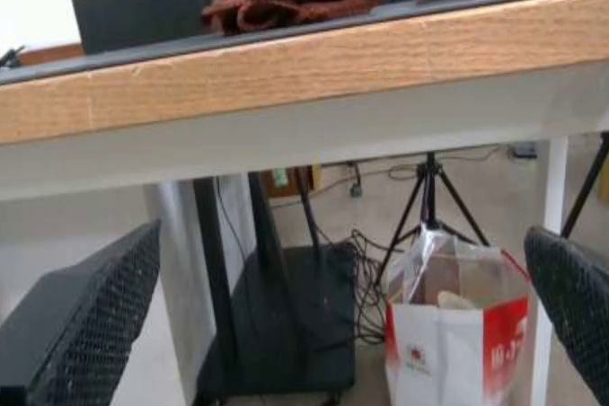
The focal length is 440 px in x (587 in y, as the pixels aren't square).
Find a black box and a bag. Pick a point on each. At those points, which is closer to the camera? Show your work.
Black box: at (157, 9), depth ≈ 71.2 cm
Bag: at (460, 368), depth ≈ 90.6 cm
Compare the depths: 71.2 < 90.6
Answer: black box
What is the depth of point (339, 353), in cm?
117.5
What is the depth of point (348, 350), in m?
1.181
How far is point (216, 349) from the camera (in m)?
1.267
